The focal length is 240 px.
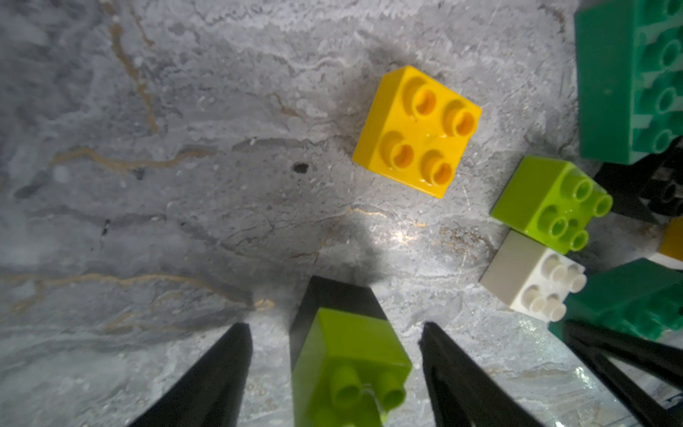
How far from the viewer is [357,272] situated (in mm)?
112

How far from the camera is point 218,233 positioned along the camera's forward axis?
0.092 m

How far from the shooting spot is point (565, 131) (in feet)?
0.381

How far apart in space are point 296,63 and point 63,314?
0.390 feet

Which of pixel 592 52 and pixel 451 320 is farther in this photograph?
pixel 451 320

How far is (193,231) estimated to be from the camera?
0.294 ft

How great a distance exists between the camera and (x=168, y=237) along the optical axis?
0.088 metres

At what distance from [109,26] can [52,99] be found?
0.087 feet

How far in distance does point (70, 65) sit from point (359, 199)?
3.87 inches

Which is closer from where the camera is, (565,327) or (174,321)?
(174,321)

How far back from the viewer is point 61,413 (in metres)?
0.098

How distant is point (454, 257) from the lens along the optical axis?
123 mm

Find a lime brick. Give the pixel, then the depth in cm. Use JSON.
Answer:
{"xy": [347, 362], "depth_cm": 6.6}

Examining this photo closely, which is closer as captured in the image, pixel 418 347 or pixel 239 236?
pixel 239 236

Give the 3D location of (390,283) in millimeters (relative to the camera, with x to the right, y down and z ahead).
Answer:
(26, 36, 118)

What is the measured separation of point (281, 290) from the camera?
105 millimetres

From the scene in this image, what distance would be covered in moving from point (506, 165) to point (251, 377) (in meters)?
0.154

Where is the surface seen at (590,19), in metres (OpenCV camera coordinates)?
(0.102, -0.069, 0.096)
